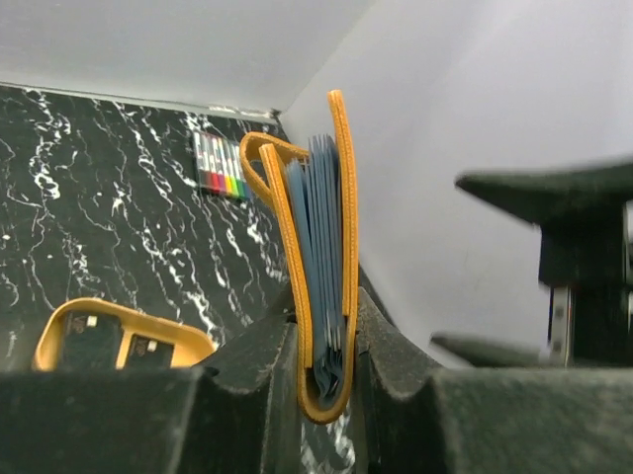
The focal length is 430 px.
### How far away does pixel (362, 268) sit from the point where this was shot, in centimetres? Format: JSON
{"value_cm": 93.6}

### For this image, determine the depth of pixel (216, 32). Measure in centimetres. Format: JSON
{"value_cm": 76.1}

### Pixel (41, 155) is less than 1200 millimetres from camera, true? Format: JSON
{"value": true}

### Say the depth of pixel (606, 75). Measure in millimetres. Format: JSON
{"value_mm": 614}

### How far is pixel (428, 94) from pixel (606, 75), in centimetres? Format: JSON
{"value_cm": 29.5}

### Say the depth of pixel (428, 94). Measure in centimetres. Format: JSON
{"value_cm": 81.0}

